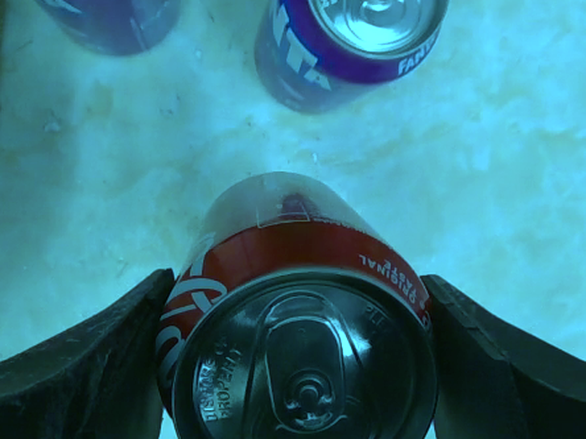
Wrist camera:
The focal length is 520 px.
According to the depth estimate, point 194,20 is 28.0 centimeters from the camera.
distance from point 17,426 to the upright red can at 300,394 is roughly 5.3 centimeters
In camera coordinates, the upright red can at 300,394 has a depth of 10.5 centimeters.
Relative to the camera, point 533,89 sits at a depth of 31.8 centimeters.
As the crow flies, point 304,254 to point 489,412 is 4.7 centimeters.
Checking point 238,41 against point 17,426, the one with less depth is point 17,426.
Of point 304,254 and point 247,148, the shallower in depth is point 304,254.
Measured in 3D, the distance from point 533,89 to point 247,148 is 18.5 centimeters.
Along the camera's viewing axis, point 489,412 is 9.5 centimeters out.
